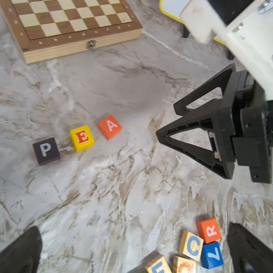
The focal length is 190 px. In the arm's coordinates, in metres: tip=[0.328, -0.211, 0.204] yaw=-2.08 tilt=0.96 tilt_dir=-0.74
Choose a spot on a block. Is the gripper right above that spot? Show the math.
Block: pixel (109, 127)
Going straight down, the gripper lands at: (94, 230)
Error right in the picture ≈ 0.010 m
Error up in the picture ≈ 0.141 m
Picture right, in the arm's axes = (cos(yaw), sin(yaw)) = (cos(-2.08), sin(-2.08)) = (-0.487, -0.873)
Picture up, in the arm's axes = (-sin(yaw), cos(yaw)) = (0.873, -0.487)
Move = error right × picture right + error up × picture up = 0.010 × (-0.487, -0.873) + 0.141 × (0.873, -0.487) = (0.118, -0.077) m
Goal = tip + move = (0.328, -0.211) + (0.118, -0.077) = (0.446, -0.288) m
Distance to move = √(0.118² + (-0.077)²) = 0.141 m
Lined up (within 0.02 m)? 0.141 ≥ 0.02, so no
